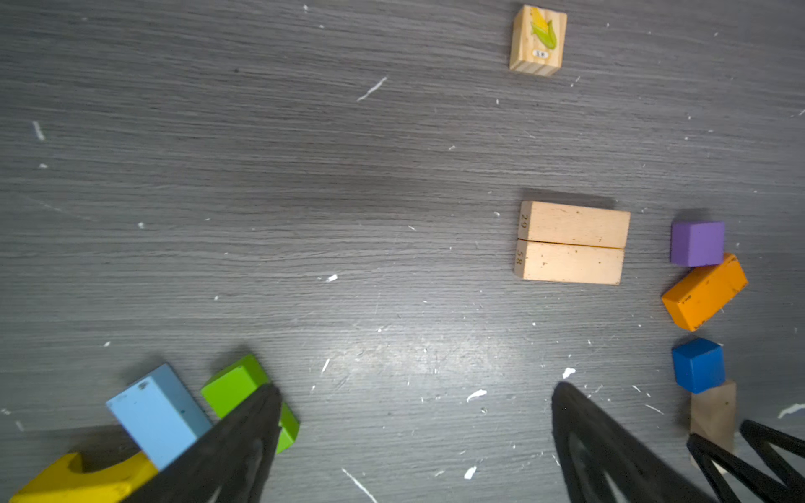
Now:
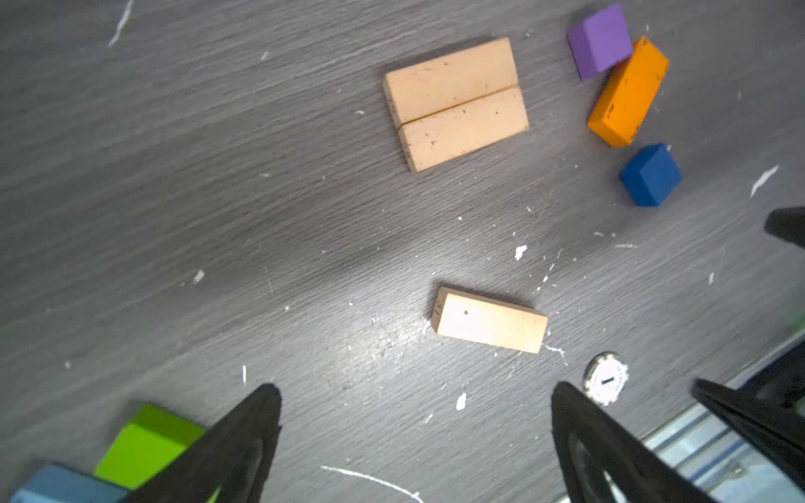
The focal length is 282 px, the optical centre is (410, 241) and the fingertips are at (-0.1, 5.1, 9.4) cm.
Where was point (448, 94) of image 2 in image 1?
[570, 234]
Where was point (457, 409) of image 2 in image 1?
[464, 477]
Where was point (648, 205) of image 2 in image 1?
[686, 388]
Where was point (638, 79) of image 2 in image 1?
[717, 284]
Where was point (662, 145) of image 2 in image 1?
[719, 346]
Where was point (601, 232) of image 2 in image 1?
[639, 387]
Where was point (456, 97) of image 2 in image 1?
[574, 239]
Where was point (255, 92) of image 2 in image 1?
[434, 169]
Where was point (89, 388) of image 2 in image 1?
[221, 322]
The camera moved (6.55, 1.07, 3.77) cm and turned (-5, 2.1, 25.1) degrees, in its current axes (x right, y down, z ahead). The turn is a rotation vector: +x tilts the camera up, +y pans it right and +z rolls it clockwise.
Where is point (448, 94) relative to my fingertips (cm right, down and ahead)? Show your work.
In image 1: (570, 234)
Lens distortion: small
Corrected for the turn = (570, 234) rotated by (5, -2.1, -25.1) degrees = (536, 145)
Parallax in x = 536 - 448 = 88 px
Pixels from centre = 536 - 410 = 126 px
Depth = (focal length · move right - pixels from centre · move ahead) / parallax = (282 · 6.55 - 126 · 3.77) / 88 = (1847.1 - 475.02) / 88 = 1372.08 / 88 = 15.6 cm
Right of the camera ≈ 2.1 cm
Down from the camera ≈ -7.6 cm
Offset = (right, down, depth) - fingertips = (2.1, -7.6, 15.6) - (-0.1, 5.1, 9.4) = (2.2, -12.7, 6.2) cm
Between the fingers? no
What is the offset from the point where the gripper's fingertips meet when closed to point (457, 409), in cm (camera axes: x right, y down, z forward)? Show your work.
In image 1: (464, 477)
Lens distortion: small, but non-square pixels can throw off triangulation
Estimated depth ≈ 19.5 cm
Right of the camera ≈ 3.2 cm
Down from the camera ≈ 10.9 cm
Offset = (right, down, depth) - fingertips = (3.2, 10.9, 19.5) - (-0.1, 5.1, 9.4) = (3.3, 5.8, 10.1) cm
Between the fingers? no
